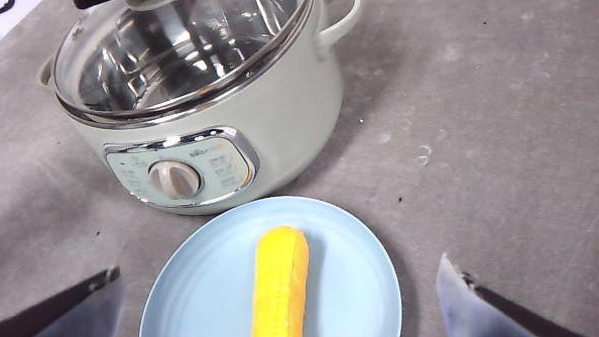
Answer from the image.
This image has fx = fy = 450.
Prompt: If something struck the plate seen at [197, 319] on its left as seen in the photo, would the plate seen at [197, 319] move toward the middle or the edge of the frame?
A. the middle B. the edge
Response: A.

Prompt: If a hook dragged the lid horizontally until it reached the nearer side edge of the picture, would it move right or left?
A. left B. right
Response: A.

Prompt: Leave the leftmost of the two items and take the other. Which one gets taken, the lid or the corn?
A. the corn B. the lid
Response: A.

Prompt: Treating the picture as a map oriented with south at the top, which is further south: the lid or the corn?
A. the corn B. the lid
Response: B.

Prompt: Suppose you stand behind the camera facing the same way. Which shoulder, right or left, is the plate seen at [197, 319] closer to?
A. right B. left
Response: B.

